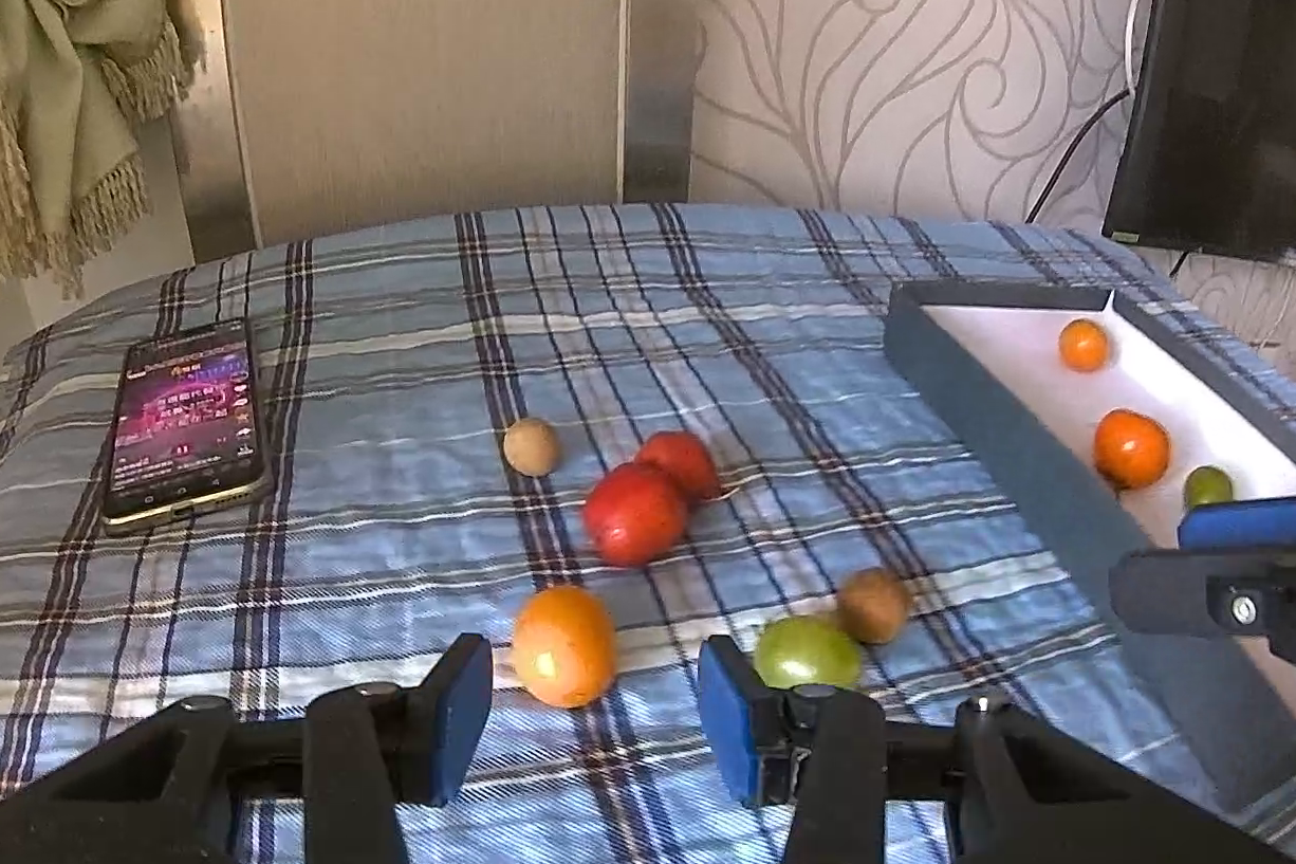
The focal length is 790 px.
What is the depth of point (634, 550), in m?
0.265
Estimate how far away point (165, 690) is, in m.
0.223
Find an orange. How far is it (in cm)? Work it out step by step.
Pixel: (565, 647)
Edges: (563, 586), (563, 708)
Size in pixels = 708 - 586 = 122 px
True size: about 3.6 cm
Depth = focal length * true size / size in pixels = 790 * 3.6 / 122 = 23.3 cm
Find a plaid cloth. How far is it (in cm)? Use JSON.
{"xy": [346, 568], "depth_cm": 27.1}
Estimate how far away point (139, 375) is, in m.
0.364
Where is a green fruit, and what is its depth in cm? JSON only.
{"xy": [808, 653], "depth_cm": 22.1}
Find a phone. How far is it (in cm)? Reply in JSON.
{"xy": [187, 420], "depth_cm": 33.1}
